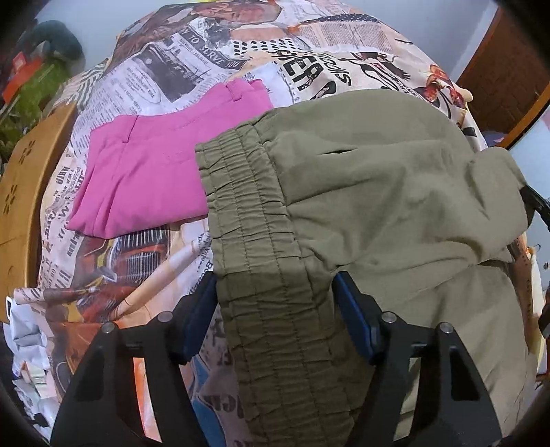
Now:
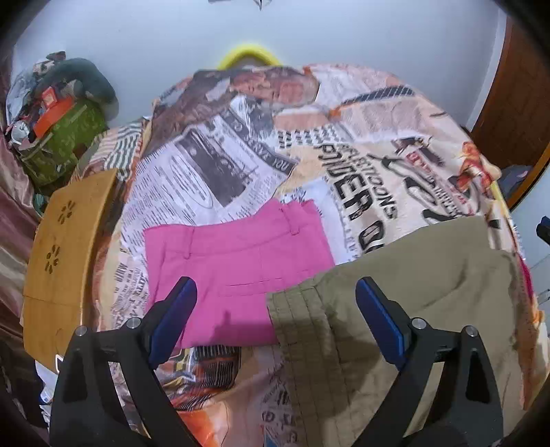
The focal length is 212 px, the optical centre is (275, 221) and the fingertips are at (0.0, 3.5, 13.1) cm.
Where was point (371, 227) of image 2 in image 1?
[322, 90]
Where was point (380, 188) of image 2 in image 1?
[332, 65]
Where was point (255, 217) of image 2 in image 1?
[199, 101]
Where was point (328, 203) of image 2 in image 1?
[277, 81]
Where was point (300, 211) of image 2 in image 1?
[245, 83]
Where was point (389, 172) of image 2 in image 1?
[345, 61]
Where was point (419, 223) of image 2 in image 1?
[376, 88]
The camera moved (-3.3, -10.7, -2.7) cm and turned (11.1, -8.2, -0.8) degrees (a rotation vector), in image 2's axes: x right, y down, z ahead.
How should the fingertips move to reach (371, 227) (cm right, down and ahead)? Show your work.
Match in image 1: (322, 90)
Lens distortion: too large to triangulate
Estimated depth ≈ 22.7 cm
Right of the camera ≈ 11.1 cm
Down from the camera ≈ 0.7 cm
From the fingertips = (right, down, depth) - fingertips = (11.1, 0.7, 22.7) - (0.0, 3.5, 13.1) = (11.1, -2.8, 9.6) cm
Would the fingertips close on that exact spot? no
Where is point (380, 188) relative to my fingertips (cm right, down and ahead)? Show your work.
Match in image 1: (332, 65)
Lens distortion: too large to triangulate
Estimated depth ≈ 24.9 cm
Right of the camera ≈ 13.6 cm
Down from the camera ≈ -4.3 cm
From the fingertips = (right, down, depth) - fingertips = (13.6, -4.3, 24.9) - (0.0, 3.5, 13.1) = (13.6, -7.8, 11.8) cm
Would the fingertips close on that exact spot? no
